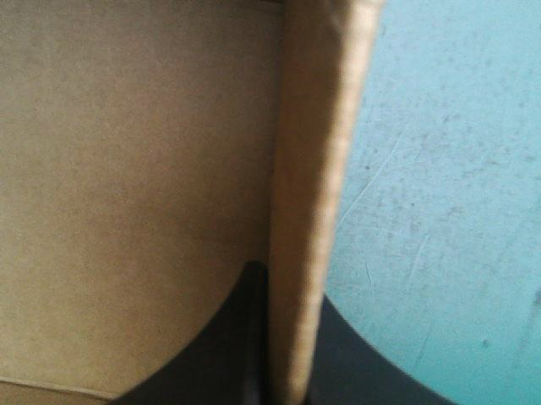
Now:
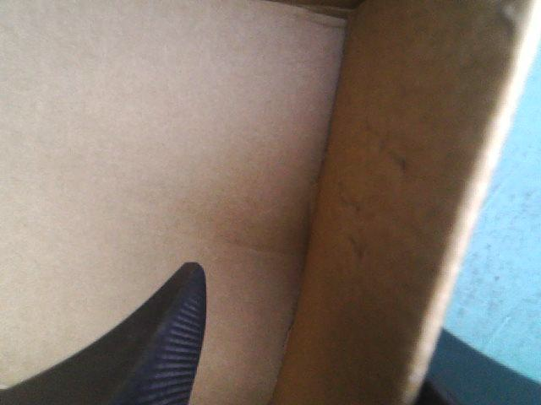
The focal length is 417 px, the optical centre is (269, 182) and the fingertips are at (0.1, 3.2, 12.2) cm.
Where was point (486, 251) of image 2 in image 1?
[401, 184]
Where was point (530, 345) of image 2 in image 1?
[448, 257]
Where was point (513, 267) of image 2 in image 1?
[424, 194]
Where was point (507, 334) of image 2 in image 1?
[429, 249]
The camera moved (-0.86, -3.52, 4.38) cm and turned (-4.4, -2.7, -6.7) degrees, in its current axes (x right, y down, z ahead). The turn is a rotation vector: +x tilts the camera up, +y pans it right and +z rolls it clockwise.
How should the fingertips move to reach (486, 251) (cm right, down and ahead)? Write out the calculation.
In image 1: (401, 184)
Lens distortion: small
With the camera's turn undone = (401, 184) rotated by (4.4, 2.7, 6.7) degrees = (424, 169)
Shift in y = 169 - 251 = -82 px
Pixels from centre = 169 - 182 = -13 px
Depth = (focal length · move down - pixels from centre · move ahead) / shift = (417 · (-3.52) - (-13) · 4.38) / (-82) = (-1467.84 - (-56.94)) / (-82) = -1410.9 / (-82) = 17.2 cm
Right of the camera ≈ 8.8 cm
Down from the camera ≈ 2.8 cm
Offset = (right, down, depth) - fingertips = (8.8, 2.8, 17.2) - (0.1, 3.2, 12.2) = (8.7, -0.4, 5.0) cm
Would closing now pinch that exact spot? no
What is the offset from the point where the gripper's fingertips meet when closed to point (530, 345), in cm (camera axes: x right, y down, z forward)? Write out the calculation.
In image 1: (448, 257)
Lens distortion: small
With the camera's turn undone = (448, 257) rotated by (4.4, 2.7, 6.7) degrees = (461, 247)
Shift in y = 247 - 345 = -98 px
Pixels from centre = 247 - 182 = 65 px
Depth = (focal length · move down - pixels from centre · move ahead) / shift = (417 · (-3.52) - 65 · 4.38) / (-98) = (-1467.84 - 284.7) / (-98) = -1752.54 / (-98) = 17.9 cm
Right of the camera = (x - centre x) · depth / focal length = (530 - 269) · 17.9 / 417 = 11.2 cm
Down from the camera = (y - centre y) · depth / focal length = (345 - 182) · 17.9 / 417 = 7.0 cm
Offset = (right, down, depth) - fingertips = (11.2, 7.0, 17.9) - (0.1, 3.2, 12.2) = (11.1, 3.8, 5.7) cm
Would closing now pinch that exact spot? no
